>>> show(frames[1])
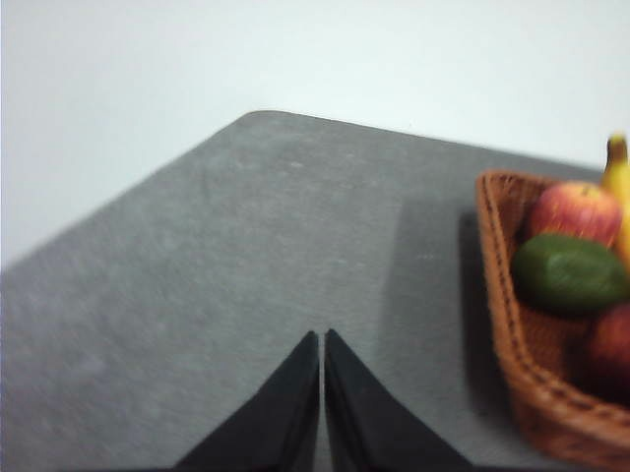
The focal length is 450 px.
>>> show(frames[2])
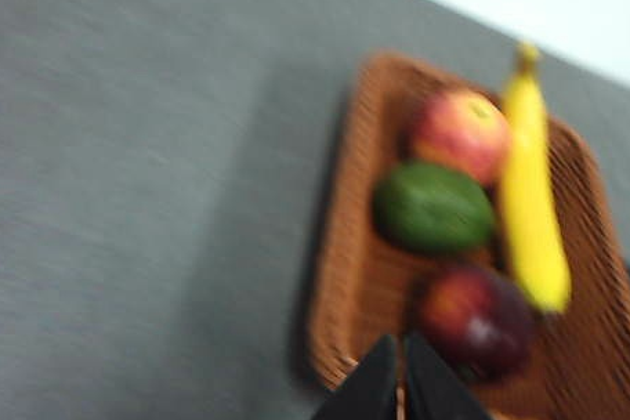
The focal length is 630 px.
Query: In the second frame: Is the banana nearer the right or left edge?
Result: right
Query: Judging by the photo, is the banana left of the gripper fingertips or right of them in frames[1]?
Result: right
